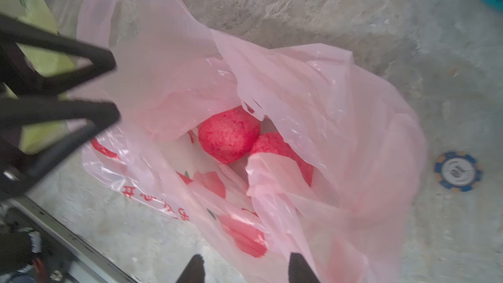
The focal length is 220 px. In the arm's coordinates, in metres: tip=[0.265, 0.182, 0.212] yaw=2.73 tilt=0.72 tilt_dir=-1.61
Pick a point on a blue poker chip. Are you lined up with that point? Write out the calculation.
Blue poker chip: pixel (458, 171)
Spot straight below the gripper: (296, 208)
Error right in the image ≈ 0.176 m
Error up in the image ≈ 0.043 m
Image right, in the arm's axes = (cos(yaw), sin(yaw)) = (cos(2.73), sin(2.73)) = (-0.916, 0.400)
Image up, in the arm's axes = (-sin(yaw), cos(yaw)) = (-0.400, -0.916)
Move = error right × image right + error up × image up = 0.176 × (-0.916, 0.400) + 0.043 × (-0.400, -0.916) = (-0.178, 0.031) m
Goal = tip + move = (0.265, 0.182) + (-0.178, 0.031) = (0.087, 0.213) m
Length of the move = √((-0.178)² + 0.031²) = 0.181 m
Lined up (within 0.02 m)? 0.181 ≥ 0.02, so no
